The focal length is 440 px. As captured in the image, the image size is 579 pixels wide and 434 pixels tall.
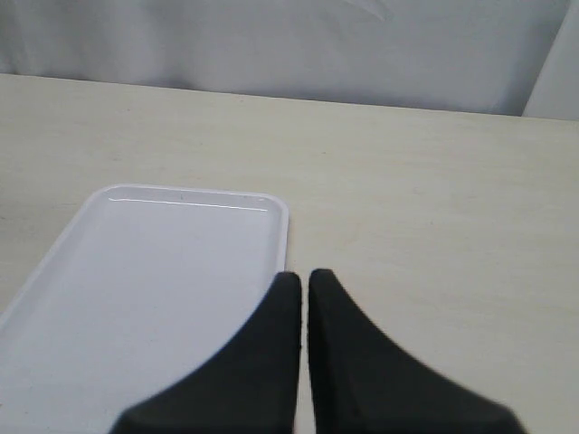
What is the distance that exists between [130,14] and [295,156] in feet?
1.173

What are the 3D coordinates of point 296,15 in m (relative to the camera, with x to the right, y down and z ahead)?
(0.012, -0.274, 0.668)

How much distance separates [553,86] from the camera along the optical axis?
67.1 cm

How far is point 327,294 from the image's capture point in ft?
0.327

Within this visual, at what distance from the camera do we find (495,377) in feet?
1.050

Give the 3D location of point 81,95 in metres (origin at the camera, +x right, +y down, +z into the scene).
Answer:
(-0.315, -0.159, 0.687)

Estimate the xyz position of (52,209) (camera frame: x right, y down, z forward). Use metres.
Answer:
(-0.237, 0.010, 0.452)

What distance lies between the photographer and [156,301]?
0.361m

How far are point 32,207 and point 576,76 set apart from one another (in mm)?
730

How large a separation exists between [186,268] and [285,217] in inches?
4.29

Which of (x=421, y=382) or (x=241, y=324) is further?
(x=241, y=324)

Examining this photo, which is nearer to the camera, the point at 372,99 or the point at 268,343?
the point at 268,343

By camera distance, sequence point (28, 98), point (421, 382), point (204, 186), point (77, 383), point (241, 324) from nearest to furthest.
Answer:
1. point (421, 382)
2. point (77, 383)
3. point (241, 324)
4. point (204, 186)
5. point (28, 98)

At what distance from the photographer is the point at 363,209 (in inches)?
18.71

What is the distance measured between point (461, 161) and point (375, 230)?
19.8 cm

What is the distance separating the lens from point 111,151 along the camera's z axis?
21.72 inches

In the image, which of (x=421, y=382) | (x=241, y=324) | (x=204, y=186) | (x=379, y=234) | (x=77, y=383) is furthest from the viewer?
(x=204, y=186)

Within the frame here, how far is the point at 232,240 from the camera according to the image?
42.2 cm

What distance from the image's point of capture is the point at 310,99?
0.748 m

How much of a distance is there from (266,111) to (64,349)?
1.448ft

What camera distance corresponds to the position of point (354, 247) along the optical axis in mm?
424

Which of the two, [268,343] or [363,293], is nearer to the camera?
[268,343]

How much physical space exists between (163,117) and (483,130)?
46.2cm
